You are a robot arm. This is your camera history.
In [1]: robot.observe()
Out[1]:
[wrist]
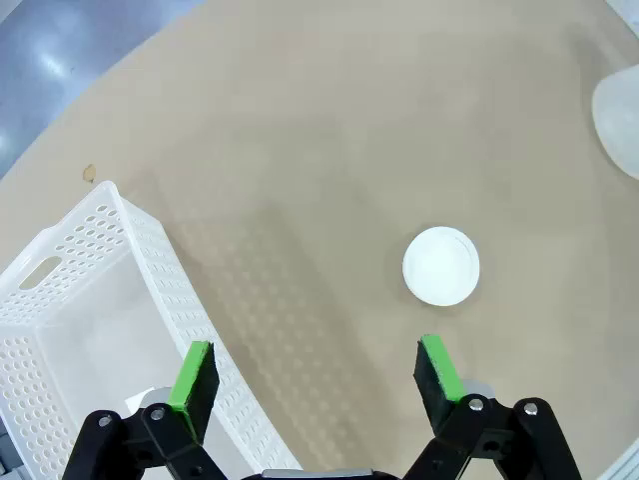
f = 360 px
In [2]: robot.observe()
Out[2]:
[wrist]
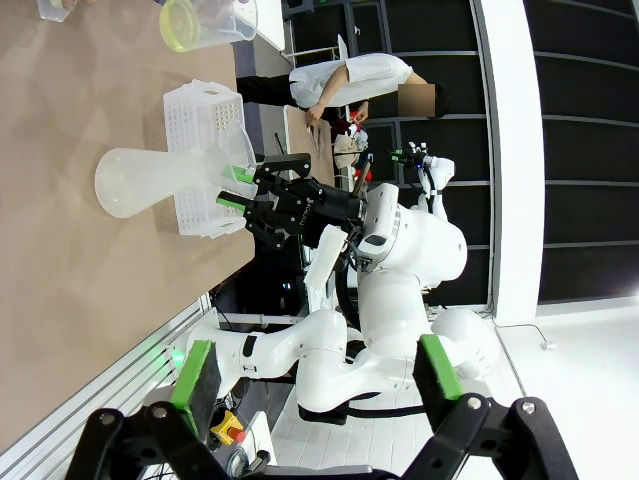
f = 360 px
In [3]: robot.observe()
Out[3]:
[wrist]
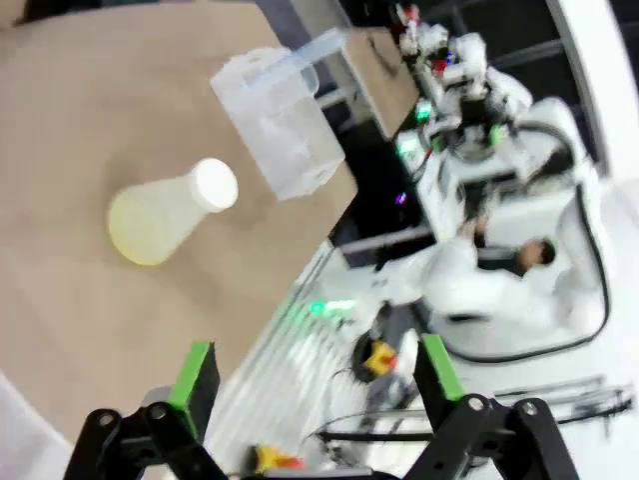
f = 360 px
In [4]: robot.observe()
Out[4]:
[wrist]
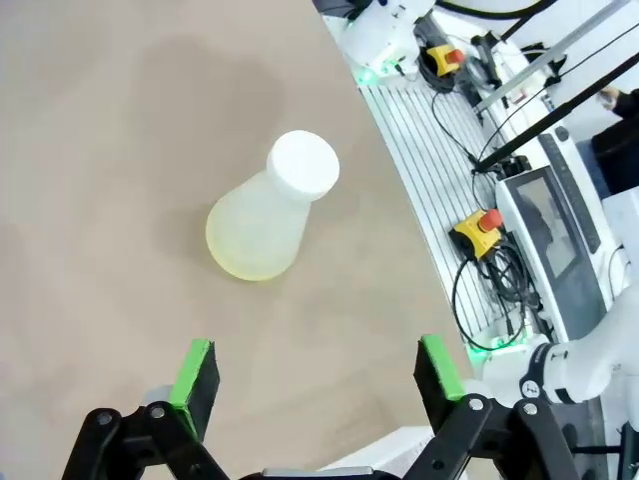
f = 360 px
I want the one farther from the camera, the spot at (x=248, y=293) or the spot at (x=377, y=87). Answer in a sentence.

That would be the spot at (x=377, y=87).

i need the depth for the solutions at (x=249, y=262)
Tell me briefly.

Around 351 mm.

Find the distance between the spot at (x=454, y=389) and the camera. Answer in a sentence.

The camera is 104 mm from the spot at (x=454, y=389).

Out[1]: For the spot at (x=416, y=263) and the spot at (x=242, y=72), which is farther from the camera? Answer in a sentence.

The more distant is the spot at (x=242, y=72).

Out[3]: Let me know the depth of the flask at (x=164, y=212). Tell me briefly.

Maybe 359 mm.

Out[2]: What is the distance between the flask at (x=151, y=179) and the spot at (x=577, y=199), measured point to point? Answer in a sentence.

I'd say 5387 mm.

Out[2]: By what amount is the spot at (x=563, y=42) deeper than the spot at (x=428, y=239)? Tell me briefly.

About 3196 mm further away.

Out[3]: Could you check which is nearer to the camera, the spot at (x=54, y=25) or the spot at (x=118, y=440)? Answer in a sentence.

Pretty sure it's the spot at (x=118, y=440).

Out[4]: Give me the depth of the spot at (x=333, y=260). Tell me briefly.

Maybe 436 mm.

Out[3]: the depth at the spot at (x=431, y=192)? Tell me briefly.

Somewhere near 1987 mm.

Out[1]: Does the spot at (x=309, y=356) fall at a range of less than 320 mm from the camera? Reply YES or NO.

YES

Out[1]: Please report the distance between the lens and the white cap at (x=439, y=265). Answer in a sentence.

The depth is 243 mm.

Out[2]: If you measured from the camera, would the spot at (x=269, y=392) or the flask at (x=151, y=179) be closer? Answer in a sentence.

The closer one is the flask at (x=151, y=179).

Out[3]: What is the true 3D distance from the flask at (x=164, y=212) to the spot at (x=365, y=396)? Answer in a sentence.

I'd say 891 mm.

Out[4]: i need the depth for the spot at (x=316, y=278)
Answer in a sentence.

The depth is 419 mm.

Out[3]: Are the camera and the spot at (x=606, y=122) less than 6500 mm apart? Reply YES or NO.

YES

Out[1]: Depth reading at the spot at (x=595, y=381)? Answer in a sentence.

I'd estimate 222 mm.

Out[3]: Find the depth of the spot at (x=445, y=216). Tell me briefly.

Close to 2136 mm.

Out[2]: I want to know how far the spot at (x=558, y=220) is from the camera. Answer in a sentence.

It's about 4279 mm away.

